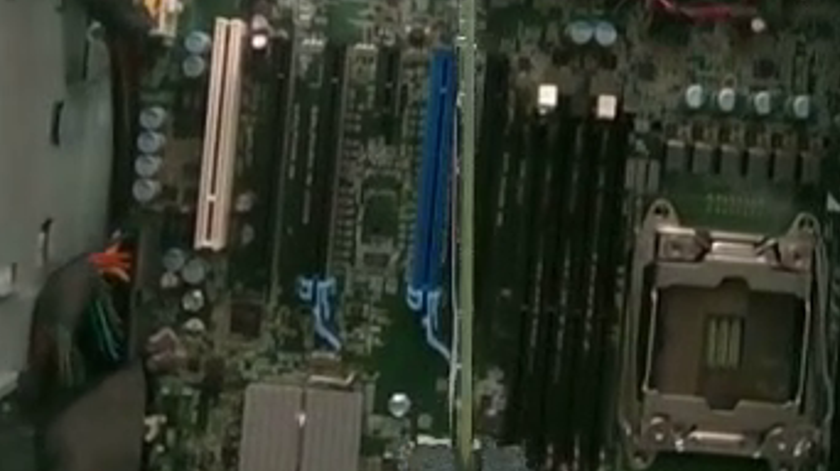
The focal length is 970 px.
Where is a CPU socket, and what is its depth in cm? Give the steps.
Pixel: (725, 325)
Endpoints: (714, 455), (737, 233)
Size in the image = sqrt((737 - 714)**2 + (455 - 233)**2) = 223 px
Physical size ~ 8.5 cm
Distance = focal length * physical size / size in the image = 970 * 8.5 / 223 = 37.0 cm
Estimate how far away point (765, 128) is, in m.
0.372
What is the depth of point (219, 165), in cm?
36.0
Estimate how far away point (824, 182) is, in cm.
37.1
